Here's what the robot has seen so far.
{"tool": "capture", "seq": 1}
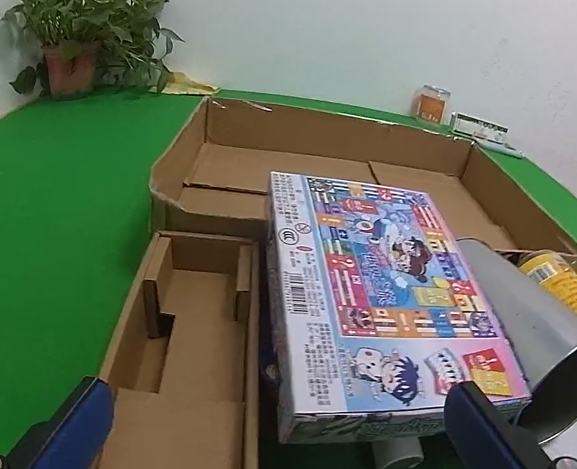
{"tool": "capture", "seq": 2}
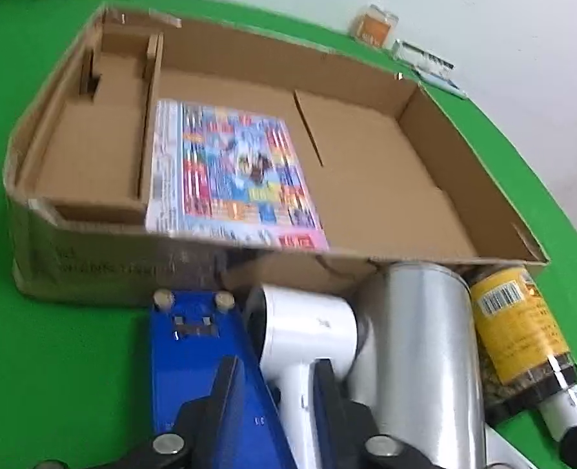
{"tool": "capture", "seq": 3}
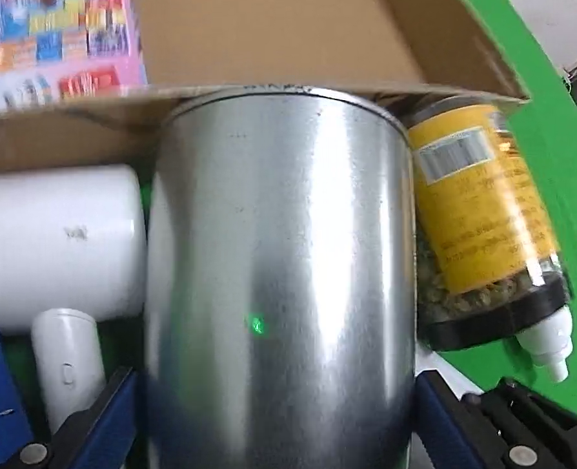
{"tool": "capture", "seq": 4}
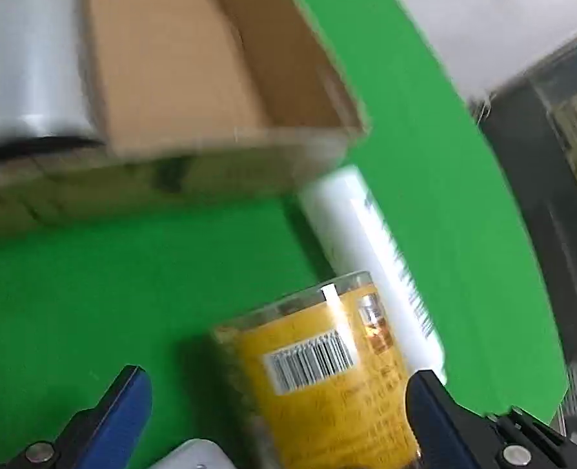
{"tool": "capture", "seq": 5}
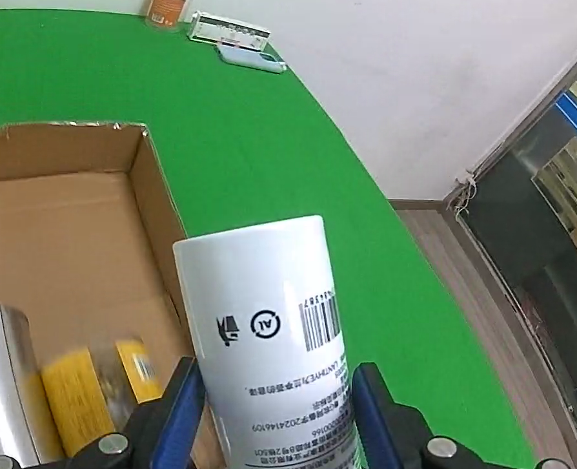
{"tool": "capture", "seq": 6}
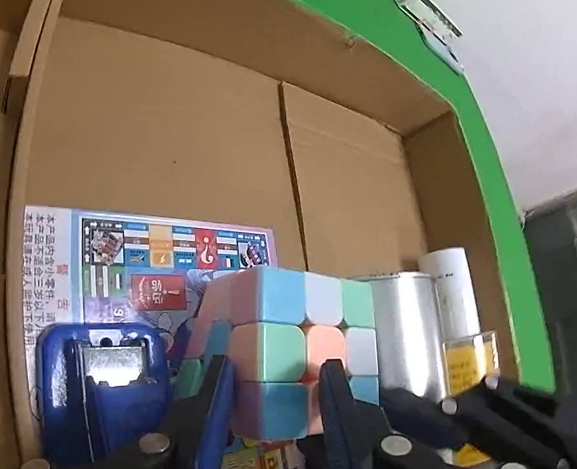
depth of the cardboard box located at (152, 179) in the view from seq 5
15.8 in.

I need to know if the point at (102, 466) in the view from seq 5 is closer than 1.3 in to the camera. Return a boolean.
False

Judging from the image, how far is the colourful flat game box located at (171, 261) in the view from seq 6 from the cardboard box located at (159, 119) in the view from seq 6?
4.3 in.

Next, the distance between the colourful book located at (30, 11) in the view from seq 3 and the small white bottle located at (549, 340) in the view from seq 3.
13.5 in.

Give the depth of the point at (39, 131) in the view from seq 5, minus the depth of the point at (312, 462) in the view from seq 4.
8.5 in.

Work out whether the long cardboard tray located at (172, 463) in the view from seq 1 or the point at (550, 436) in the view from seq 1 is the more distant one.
The point at (550, 436) in the view from seq 1.

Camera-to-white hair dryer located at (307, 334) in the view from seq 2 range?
8.3 in.

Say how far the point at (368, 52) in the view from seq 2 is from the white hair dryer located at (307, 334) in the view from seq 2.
35.3 in.

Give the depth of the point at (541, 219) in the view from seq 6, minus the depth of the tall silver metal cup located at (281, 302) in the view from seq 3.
88.7 in.

